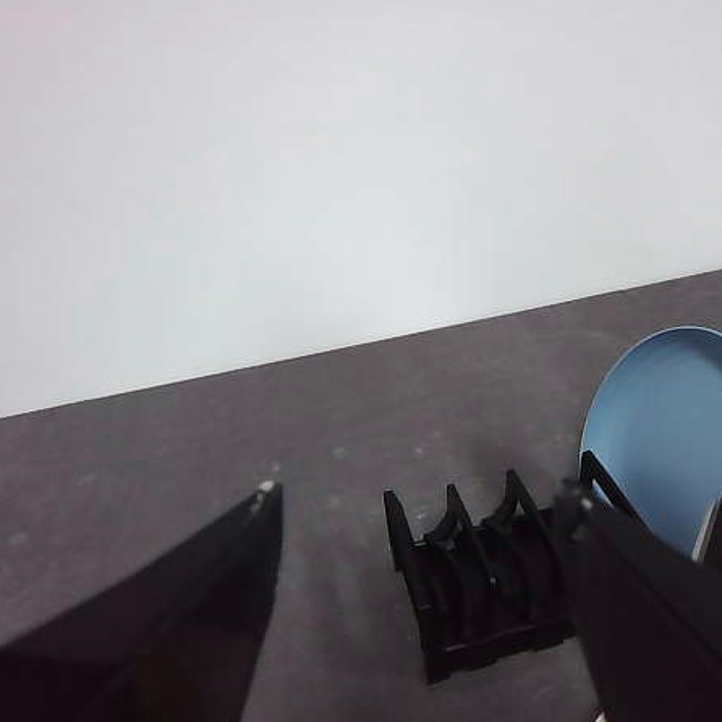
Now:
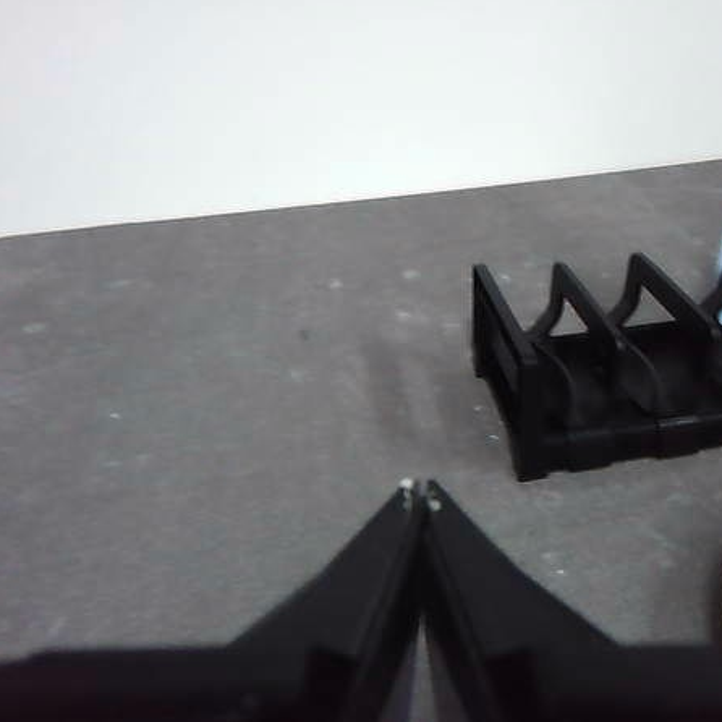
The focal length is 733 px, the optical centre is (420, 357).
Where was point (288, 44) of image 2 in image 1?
[219, 243]
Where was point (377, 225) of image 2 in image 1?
[309, 391]
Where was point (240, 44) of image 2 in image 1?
[176, 248]
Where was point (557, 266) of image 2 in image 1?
[450, 485]
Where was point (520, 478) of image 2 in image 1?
[429, 682]
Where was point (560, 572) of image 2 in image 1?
out of view
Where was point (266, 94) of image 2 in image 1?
[202, 284]
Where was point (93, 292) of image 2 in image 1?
[64, 491]
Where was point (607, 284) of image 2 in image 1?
[502, 454]
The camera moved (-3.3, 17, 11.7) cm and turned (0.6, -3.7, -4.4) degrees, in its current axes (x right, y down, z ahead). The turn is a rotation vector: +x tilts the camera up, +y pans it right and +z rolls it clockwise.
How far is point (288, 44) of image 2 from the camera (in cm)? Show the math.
In image 1: (219, 243)
Lens distortion: small
With the camera's turn undone = (219, 243) rotated by (-0.6, 3.7, 4.4) degrees = (278, 239)
Shift in y = 239 − 44 = 195 px
Pixels from centre = 239 − 357 = -118 px
Depth = (focal length × move down − pixels from centre × move ahead) ÷ shift = (733 × 17 − (-118) × 11.7) ÷ 195 = (12461 − (-1380.6)) ÷ 195 = 13841.6 ÷ 195 = 71.0 cm
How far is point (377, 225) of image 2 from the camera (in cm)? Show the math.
In image 1: (309, 391)
Lens distortion: small
With the camera's turn undone = (309, 391) rotated by (-0.6, 3.7, 4.4) degrees = (354, 392)
Shift in y = 392 − 225 = 167 px
Pixels from centre = 392 − 357 = 35 px
Depth = (focal length × move down − pixels from centre × move ahead) ÷ shift = (733 × 17 − 35 × 11.7) ÷ 167 = (12461 − 409.5) ÷ 167 = 12051.5 ÷ 167 = 72.2 cm
